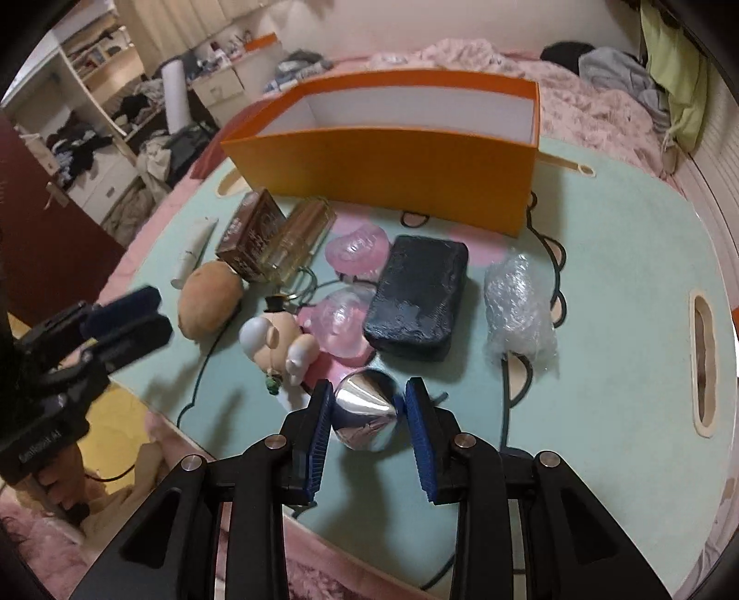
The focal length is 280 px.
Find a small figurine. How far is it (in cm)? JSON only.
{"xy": [270, 338], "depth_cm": 12.8}
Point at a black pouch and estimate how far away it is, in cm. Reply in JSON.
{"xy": [411, 315], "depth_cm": 12.0}
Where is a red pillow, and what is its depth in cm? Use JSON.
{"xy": [214, 155], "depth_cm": 74.6}
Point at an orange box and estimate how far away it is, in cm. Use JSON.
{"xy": [445, 144], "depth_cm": 12.0}
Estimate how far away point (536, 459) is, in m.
0.06
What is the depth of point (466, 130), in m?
0.21
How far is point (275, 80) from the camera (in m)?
1.10
